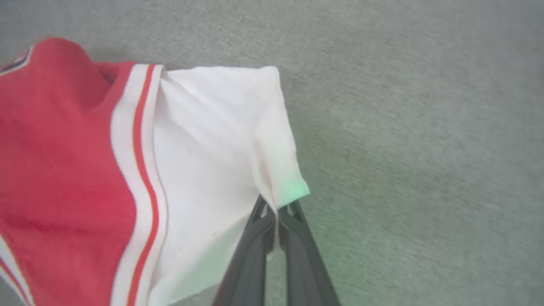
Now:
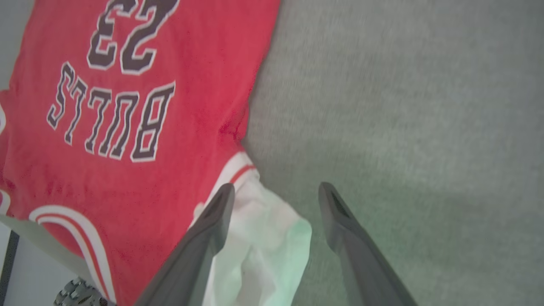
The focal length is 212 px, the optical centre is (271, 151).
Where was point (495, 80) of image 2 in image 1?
[436, 272]
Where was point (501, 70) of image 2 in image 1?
[443, 263]
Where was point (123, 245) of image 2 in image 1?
out of view
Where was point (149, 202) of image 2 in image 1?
out of view
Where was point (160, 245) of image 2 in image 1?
out of view
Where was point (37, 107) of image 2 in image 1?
out of view
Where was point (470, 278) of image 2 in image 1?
out of view
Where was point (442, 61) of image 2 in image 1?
[398, 247]
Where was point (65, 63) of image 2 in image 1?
out of view
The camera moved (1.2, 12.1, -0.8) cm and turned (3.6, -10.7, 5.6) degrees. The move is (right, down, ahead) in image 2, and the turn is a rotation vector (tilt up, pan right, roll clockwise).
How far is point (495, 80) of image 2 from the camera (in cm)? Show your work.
Match in image 1: (436, 272)
Lens distortion: too large to triangulate
Depth: about 12.0 cm
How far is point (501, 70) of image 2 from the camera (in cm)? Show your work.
Match in image 1: (443, 263)
Lens distortion: too large to triangulate
Depth: about 12.0 cm
